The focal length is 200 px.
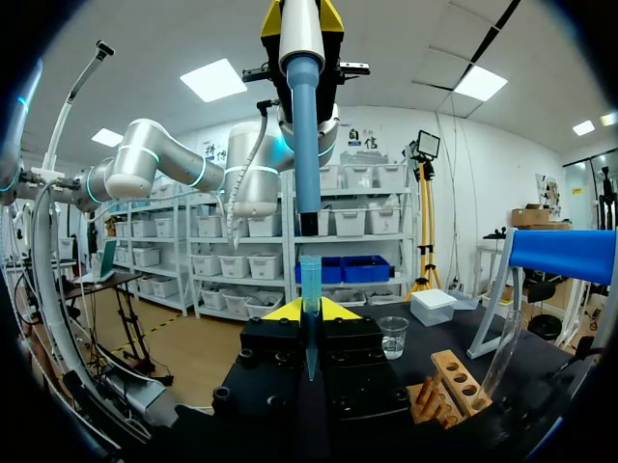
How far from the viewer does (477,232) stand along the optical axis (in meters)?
2.142

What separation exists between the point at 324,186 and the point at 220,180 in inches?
51.48

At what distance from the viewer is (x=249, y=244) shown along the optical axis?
2370 millimetres

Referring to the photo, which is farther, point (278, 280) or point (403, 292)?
point (403, 292)

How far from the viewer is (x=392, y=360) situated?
1.115ft

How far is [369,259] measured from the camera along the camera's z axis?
7.129ft

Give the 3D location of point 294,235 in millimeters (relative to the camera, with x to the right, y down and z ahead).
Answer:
(-174, 99, 1954)

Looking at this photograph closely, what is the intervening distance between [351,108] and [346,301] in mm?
2373

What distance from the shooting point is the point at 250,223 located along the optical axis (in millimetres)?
1941

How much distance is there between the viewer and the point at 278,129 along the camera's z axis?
2.430m

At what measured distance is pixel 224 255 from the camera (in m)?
2.414

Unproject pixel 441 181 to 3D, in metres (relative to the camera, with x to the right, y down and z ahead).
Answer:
(1.645, -0.559, 2.191)

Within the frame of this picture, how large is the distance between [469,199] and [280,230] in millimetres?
2510

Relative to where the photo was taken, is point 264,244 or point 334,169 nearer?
point 334,169

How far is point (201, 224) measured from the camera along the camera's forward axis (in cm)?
201.8

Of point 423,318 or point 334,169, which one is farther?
point 334,169

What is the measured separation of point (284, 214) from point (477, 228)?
2557mm

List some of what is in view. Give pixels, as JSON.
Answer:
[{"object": "pipette", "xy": [306, 145]}]
